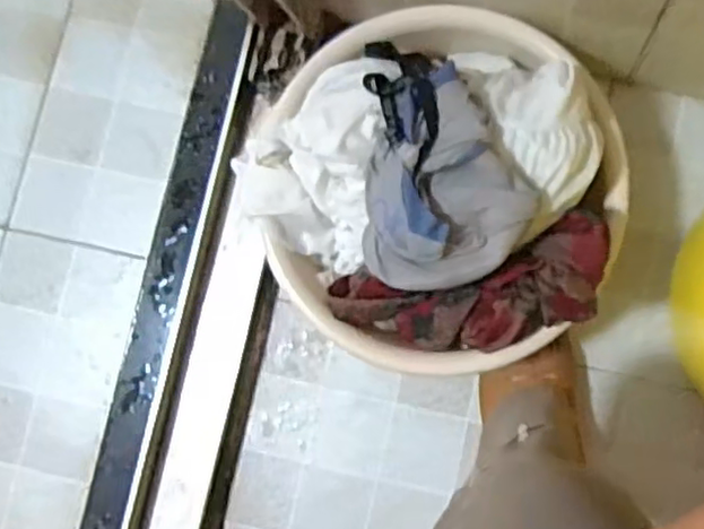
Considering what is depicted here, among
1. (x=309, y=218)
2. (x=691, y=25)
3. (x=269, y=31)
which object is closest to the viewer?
(x=691, y=25)

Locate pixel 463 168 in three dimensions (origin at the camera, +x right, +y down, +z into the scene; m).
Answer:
(0.084, -0.070, 0.511)

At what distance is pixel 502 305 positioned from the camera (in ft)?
1.867

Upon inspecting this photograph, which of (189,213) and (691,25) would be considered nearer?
(691,25)

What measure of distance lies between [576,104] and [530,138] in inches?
2.31

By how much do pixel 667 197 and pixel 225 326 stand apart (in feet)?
1.516

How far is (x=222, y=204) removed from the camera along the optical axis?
2.424 ft

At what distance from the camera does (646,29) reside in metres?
0.546

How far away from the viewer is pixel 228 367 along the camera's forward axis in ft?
2.424

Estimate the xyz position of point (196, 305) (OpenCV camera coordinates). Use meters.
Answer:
(-0.143, 0.038, 0.740)

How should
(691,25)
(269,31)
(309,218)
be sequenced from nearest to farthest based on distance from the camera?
(691,25)
(309,218)
(269,31)

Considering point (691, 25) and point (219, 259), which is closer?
point (691, 25)

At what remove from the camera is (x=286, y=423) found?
760 millimetres

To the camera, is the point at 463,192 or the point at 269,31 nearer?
the point at 463,192

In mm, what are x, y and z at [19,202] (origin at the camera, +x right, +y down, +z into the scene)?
(-328, -66, 810)

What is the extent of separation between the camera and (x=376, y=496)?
0.730 metres

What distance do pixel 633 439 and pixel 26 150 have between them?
683mm

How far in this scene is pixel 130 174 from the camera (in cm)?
78.1

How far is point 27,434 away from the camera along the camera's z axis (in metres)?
0.791

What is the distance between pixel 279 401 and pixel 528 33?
0.440 metres

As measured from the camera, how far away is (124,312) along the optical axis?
77.9 centimetres

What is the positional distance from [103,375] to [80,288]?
9.2 cm

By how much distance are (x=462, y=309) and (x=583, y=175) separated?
14.8 centimetres
